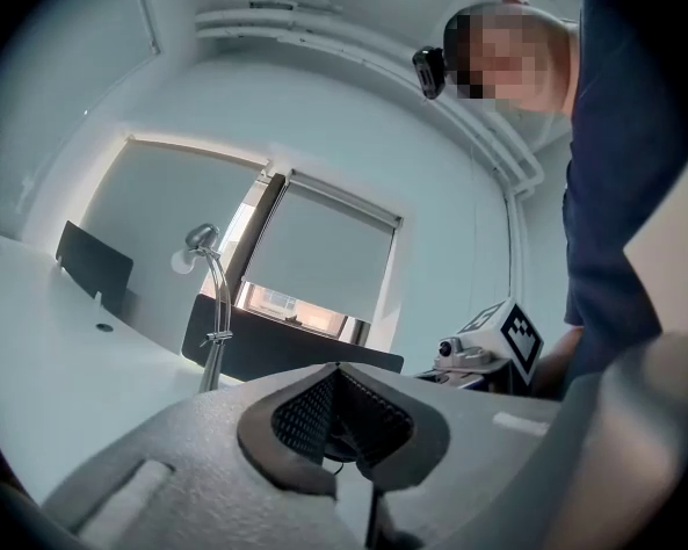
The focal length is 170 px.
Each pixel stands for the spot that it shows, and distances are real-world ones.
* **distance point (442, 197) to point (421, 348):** 92.9 centimeters
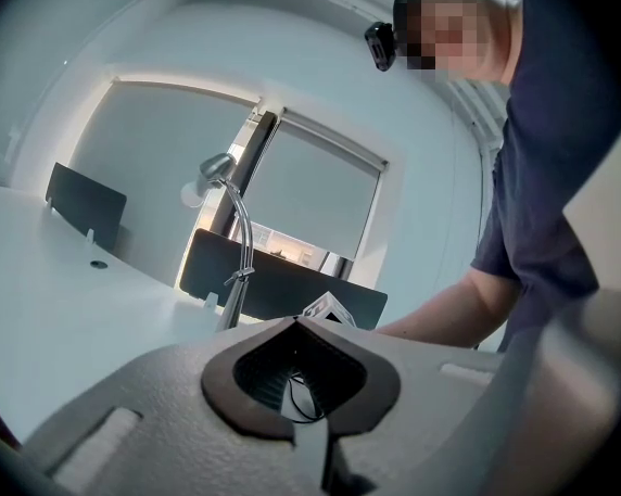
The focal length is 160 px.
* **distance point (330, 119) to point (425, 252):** 91.5 centimeters
